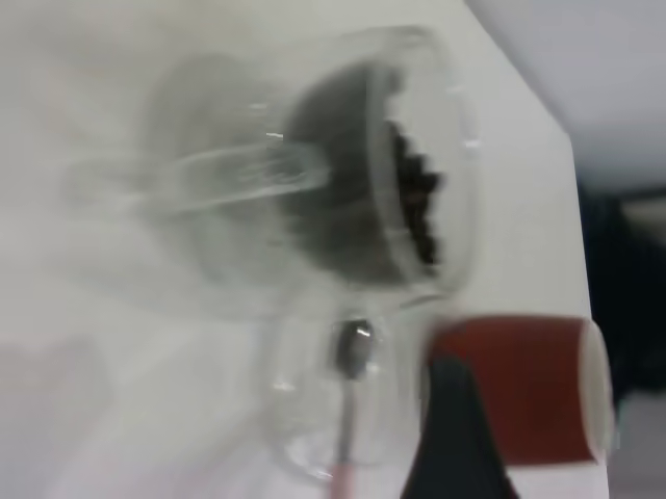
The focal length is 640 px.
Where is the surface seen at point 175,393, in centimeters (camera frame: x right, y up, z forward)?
(-5.5, -4.5, 21.2)

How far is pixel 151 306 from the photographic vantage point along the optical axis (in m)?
0.206

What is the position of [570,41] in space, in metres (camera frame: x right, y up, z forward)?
(0.237, 0.223, 0.662)

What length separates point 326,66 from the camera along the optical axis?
1.037 ft

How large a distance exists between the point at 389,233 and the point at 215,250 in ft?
0.250

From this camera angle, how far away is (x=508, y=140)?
0.599 metres

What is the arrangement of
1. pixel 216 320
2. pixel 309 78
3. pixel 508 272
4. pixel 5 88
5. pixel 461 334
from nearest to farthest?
1. pixel 5 88
2. pixel 216 320
3. pixel 309 78
4. pixel 461 334
5. pixel 508 272

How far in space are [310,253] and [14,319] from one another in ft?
0.288

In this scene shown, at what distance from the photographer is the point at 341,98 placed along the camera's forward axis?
189mm

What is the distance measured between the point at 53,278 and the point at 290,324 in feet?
0.360

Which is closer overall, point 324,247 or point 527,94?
point 324,247

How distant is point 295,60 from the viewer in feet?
0.957

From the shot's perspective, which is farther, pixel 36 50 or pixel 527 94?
pixel 527 94

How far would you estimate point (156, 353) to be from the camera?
8.11 inches

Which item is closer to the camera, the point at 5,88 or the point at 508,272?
the point at 5,88

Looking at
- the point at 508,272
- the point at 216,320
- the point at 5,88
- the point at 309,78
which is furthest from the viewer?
the point at 508,272

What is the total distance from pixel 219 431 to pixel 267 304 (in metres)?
0.054

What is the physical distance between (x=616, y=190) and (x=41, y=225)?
119.3 centimetres

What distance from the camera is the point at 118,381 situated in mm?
193

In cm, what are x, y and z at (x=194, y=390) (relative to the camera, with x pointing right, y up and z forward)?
(-5.0, -4.6, 21.9)

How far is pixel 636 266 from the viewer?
1.188 m

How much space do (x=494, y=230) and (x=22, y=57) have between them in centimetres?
41.5

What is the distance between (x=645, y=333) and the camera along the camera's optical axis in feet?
3.868
